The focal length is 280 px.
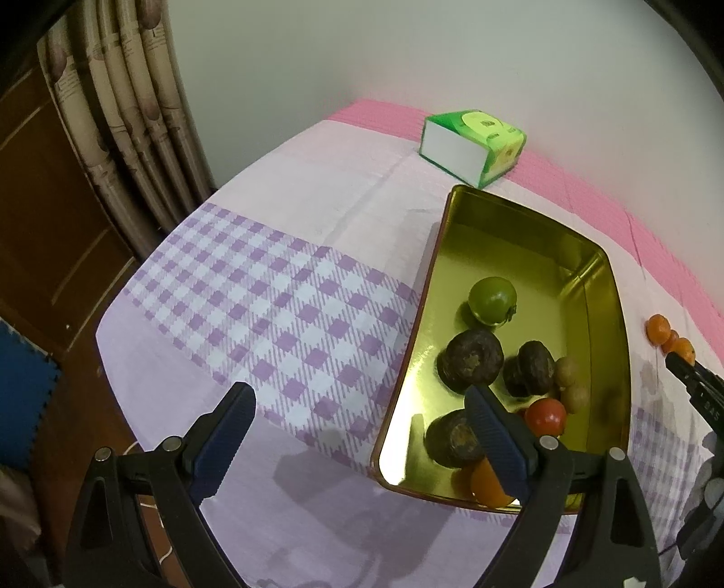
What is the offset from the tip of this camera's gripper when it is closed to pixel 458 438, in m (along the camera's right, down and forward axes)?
(0.056, 0.039, 0.010)

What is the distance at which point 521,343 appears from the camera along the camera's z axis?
0.630 feet

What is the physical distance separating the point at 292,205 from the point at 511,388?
0.831ft

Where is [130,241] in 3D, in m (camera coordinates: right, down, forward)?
(-0.806, -0.233, 0.712)

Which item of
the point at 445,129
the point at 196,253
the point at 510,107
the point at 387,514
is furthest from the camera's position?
the point at 510,107

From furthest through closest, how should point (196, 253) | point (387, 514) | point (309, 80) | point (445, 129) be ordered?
1. point (309, 80)
2. point (445, 129)
3. point (196, 253)
4. point (387, 514)

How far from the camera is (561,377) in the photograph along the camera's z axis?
0.16m

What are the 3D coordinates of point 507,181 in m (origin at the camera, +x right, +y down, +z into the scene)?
(0.200, -0.173, 0.315)

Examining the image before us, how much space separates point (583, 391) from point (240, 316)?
10.54 inches

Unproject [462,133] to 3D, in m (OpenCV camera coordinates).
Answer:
(0.115, -0.198, 0.256)

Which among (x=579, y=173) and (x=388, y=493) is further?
(x=579, y=173)

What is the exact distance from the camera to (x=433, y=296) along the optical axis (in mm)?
210

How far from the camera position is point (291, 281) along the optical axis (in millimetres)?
215

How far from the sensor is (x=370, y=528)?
0.13 meters

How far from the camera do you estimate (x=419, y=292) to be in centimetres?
21.3

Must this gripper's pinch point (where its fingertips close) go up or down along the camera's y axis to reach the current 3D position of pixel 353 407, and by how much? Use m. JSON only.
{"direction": "down", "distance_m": 0.028}

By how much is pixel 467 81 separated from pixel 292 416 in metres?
0.53

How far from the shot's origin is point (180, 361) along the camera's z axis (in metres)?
0.18

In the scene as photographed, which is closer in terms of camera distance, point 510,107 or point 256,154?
point 510,107

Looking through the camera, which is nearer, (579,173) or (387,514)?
(387,514)

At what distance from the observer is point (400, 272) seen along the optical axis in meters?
0.22

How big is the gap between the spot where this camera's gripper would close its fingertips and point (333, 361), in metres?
0.06

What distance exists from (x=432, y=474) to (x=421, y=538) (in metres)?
0.04

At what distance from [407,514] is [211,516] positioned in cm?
12.6

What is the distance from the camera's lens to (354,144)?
0.33m

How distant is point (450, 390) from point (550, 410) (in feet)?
0.24

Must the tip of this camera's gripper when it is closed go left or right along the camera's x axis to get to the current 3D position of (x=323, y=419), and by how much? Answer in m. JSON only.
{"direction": "left", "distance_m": 0.023}
